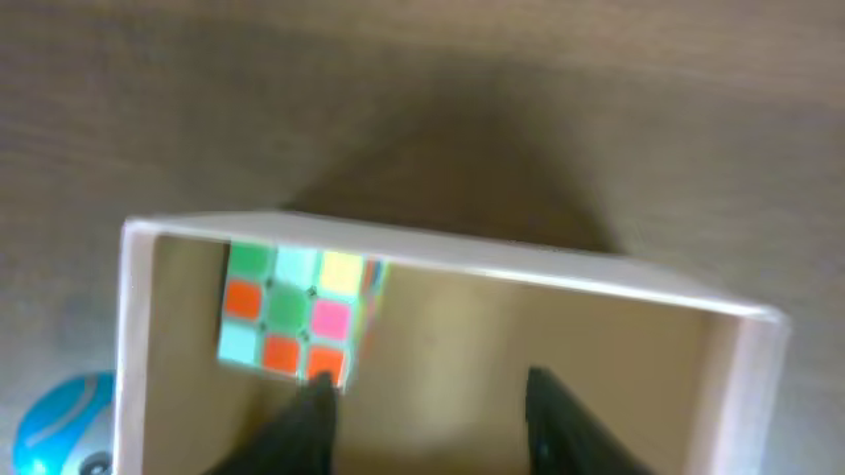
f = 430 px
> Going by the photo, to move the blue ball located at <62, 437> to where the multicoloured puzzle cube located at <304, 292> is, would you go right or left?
right
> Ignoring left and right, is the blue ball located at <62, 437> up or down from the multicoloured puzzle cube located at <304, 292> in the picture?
down
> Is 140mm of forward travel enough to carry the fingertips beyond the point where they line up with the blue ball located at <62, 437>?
yes
